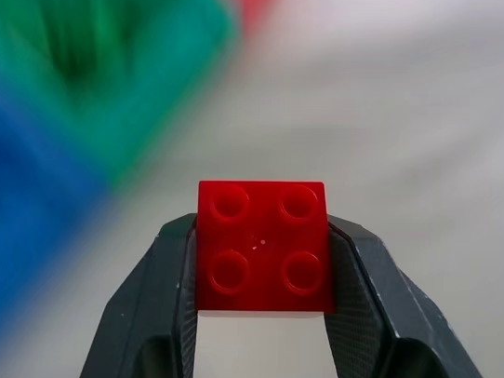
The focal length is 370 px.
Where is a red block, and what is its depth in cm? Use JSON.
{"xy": [263, 246], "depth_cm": 8.7}
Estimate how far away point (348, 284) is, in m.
0.075
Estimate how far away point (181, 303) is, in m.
0.067
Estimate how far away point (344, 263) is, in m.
0.077
